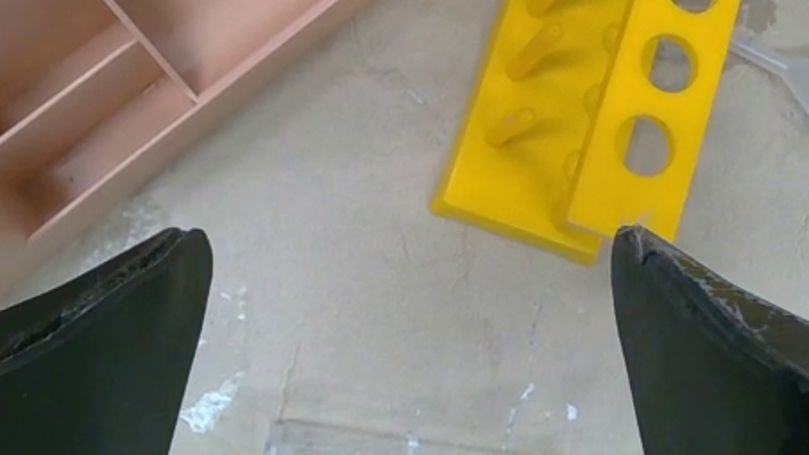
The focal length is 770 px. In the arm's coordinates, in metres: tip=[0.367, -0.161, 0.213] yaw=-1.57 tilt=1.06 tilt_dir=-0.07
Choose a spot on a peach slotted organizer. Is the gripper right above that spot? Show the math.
Peach slotted organizer: at (2, 76)
Where the gripper would land: (374, 271)
Gap right in the picture ≈ -0.147 m
Gap up in the picture ≈ 0.073 m
Picture right, in the arm's axes = (cos(yaw), sin(yaw)) = (cos(-1.57), sin(-1.57)) = (0.001, -1.000)
Picture up, in the arm's axes = (-sin(yaw), cos(yaw)) = (1.000, 0.001)
Move = gap right × picture right + gap up × picture up = -0.147 × (0.001, -1.000) + 0.073 × (1.000, 0.001) = (0.073, 0.147) m
New position = tip + move = (0.367, -0.161) + (0.073, 0.147) = (0.440, -0.014) m
Length of the move = √(0.073² + 0.147²) = 0.164 m
Lined up (within 0.02 m)? 0.164 ≥ 0.02, so no
